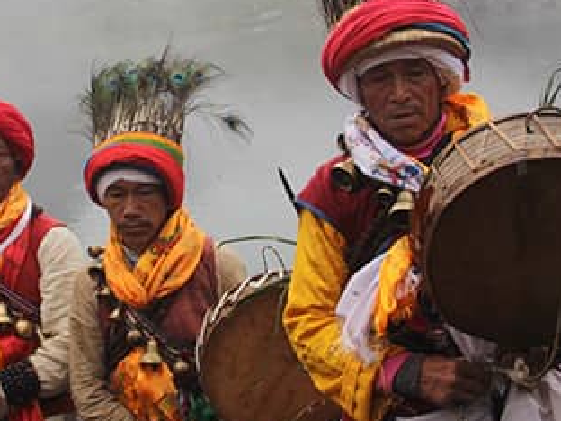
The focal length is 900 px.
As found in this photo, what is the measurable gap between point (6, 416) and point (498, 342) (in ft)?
5.46

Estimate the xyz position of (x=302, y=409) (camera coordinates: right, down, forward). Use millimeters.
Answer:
(58, 553, 2570)

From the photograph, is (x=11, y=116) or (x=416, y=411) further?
(x=11, y=116)

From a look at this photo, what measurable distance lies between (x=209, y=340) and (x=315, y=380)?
521mm

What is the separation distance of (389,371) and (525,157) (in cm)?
54

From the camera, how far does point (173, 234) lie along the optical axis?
2.73 metres

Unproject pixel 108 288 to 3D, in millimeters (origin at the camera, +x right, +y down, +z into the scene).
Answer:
(-517, 238, 2688)

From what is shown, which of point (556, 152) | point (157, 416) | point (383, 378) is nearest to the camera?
point (556, 152)

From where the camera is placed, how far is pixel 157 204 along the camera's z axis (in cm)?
275

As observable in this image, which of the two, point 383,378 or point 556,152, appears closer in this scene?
point 556,152

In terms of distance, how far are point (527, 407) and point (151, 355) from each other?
120cm

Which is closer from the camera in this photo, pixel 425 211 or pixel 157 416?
pixel 425 211

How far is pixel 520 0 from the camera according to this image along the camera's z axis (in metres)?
80.5

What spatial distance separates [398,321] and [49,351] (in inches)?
54.8

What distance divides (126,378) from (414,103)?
1.25 metres

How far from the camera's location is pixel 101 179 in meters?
2.77

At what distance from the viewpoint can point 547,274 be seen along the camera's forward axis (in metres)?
1.65

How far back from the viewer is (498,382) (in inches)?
72.0

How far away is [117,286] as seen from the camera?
265 cm

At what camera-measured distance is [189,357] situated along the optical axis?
2657 mm

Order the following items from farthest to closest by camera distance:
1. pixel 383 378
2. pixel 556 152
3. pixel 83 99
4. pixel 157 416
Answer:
1. pixel 83 99
2. pixel 157 416
3. pixel 383 378
4. pixel 556 152

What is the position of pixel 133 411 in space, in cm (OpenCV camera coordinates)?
(-44, 60, 267)

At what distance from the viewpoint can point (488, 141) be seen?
5.29 ft
